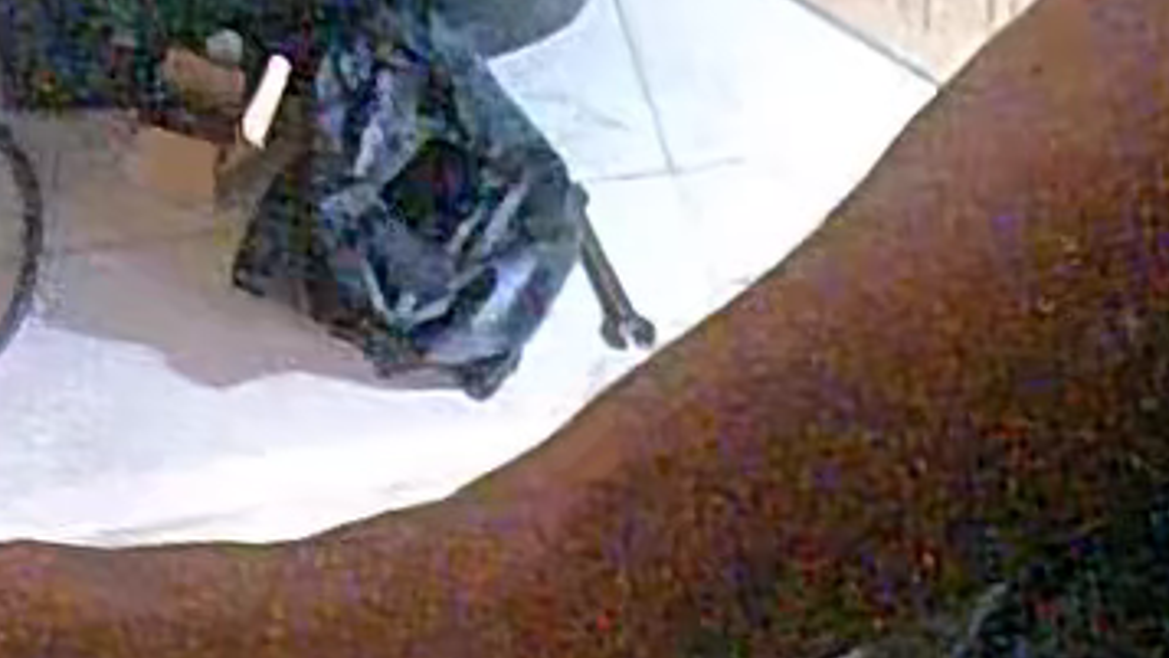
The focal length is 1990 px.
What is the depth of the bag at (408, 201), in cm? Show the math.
Edge pixels: (296, 103), (575, 271)
Actual span ≈ 22.3 cm
Apparent span = √((575 − 296)² + (271 − 103)²) = 326 px
Depth = focal length × actual span ÷ apparent span = 1990 × 22.3 ÷ 326 = 136.1 cm
